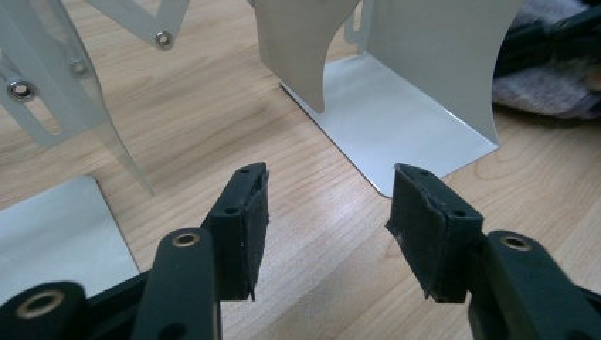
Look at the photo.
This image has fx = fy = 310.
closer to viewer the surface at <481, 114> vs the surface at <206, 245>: The surface at <206, 245>.
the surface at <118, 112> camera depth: 21.4 centimetres.
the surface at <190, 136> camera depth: 19.7 centimetres.
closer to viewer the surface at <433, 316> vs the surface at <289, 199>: The surface at <433, 316>.
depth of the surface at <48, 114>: 21.1 centimetres.
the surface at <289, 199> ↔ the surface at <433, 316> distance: 8.4 centimetres.
